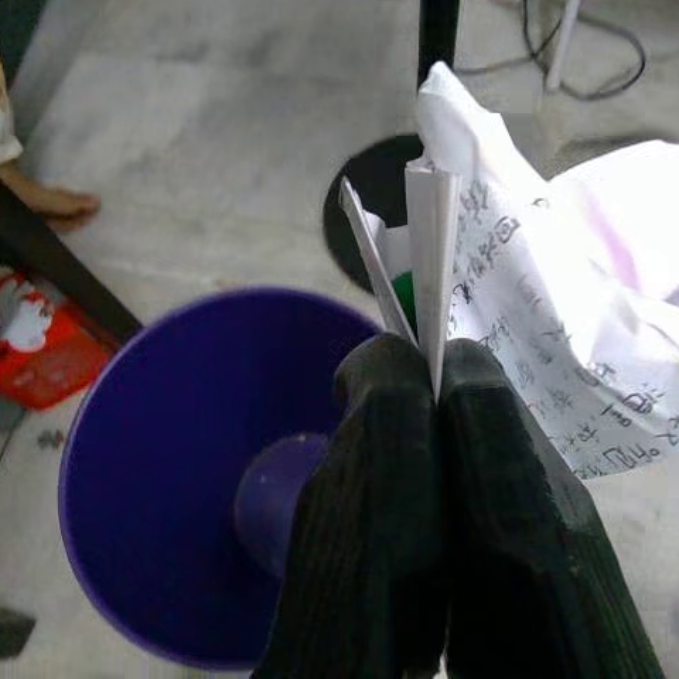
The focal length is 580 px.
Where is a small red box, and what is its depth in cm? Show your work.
Position in the image: (38, 357)
Edges: (3, 278), (62, 397)
Span in the image = sqrt((62 - 3)**2 + (397 - 278)**2) = 133 px
Actual span ~ 16.3 cm
Depth = focal length * actual span / span in the image = 580 * 16.3 / 133 = 71.1 cm
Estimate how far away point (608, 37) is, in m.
0.94
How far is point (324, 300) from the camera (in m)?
0.46
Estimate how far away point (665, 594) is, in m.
0.65
